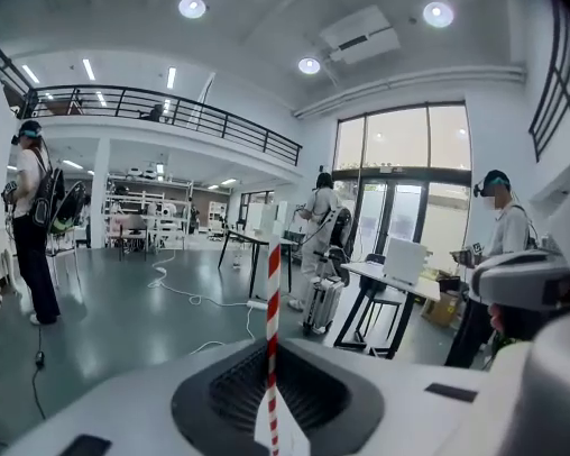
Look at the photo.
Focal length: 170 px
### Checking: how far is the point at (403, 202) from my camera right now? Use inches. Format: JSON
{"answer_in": 154.1}

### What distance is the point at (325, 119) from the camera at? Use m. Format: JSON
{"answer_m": 5.565}

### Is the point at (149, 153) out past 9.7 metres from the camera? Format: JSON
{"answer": false}

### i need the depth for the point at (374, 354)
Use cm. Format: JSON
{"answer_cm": 124.0}

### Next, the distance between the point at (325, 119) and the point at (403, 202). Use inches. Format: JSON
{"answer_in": 151.8}

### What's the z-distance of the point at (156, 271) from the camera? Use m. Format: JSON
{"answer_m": 2.368}

